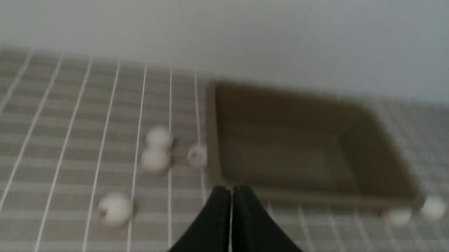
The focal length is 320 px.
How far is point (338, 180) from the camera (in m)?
0.503
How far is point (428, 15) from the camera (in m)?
0.573
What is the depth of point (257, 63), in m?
0.632
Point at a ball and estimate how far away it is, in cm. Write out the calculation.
Location: (116, 204)
Edges: (111, 193), (119, 225)
Size in the image = √((119 − 111)² + (225 − 193)²) = 33 px
Actual size ≈ 4.1 cm
Distance = focal length × actual size ÷ size in the image = 320 × 4.1 ÷ 33 = 39.8 cm
